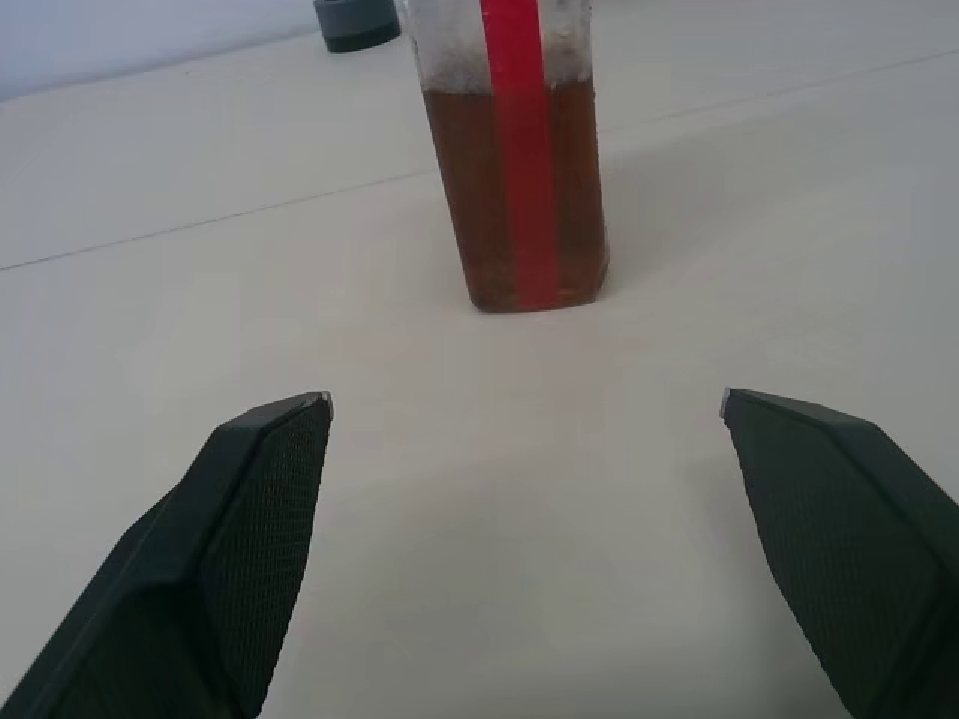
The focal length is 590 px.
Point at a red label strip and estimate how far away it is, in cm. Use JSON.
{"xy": [511, 21], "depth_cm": 14.9}
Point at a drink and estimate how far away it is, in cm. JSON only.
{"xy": [460, 116], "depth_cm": 16.4}
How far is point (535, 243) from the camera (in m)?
0.18
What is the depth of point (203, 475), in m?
0.07
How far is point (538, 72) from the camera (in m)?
0.16
